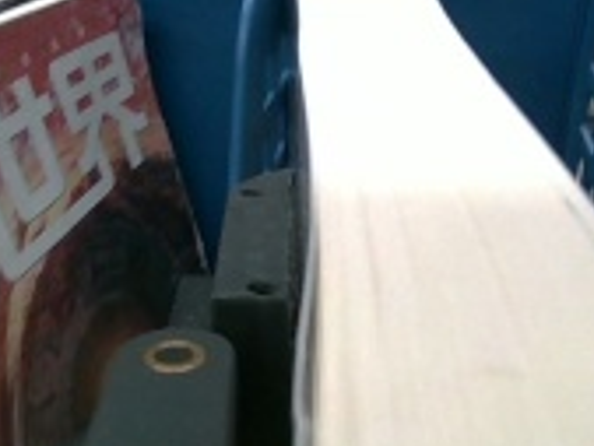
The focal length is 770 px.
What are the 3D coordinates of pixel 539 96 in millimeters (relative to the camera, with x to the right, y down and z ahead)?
(74, -39, 232)

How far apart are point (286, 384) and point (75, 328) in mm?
129

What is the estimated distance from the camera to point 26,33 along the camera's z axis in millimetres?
188

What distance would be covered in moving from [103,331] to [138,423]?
0.494 feet

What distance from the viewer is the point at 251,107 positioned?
0.163 meters

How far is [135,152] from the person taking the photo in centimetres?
23.2

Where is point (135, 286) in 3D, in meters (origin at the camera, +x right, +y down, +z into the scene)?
(-0.048, 0.018, 0.226)

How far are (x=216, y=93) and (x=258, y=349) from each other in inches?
7.11

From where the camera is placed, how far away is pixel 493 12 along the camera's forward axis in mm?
224

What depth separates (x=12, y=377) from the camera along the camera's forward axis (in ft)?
0.571

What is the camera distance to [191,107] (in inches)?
9.95

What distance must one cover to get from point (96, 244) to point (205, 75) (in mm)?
71

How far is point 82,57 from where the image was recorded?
0.210 meters

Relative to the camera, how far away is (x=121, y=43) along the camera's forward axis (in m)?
0.226

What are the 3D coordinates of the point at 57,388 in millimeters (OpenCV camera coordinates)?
(-59, 41, 190)

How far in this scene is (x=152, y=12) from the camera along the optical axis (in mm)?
240
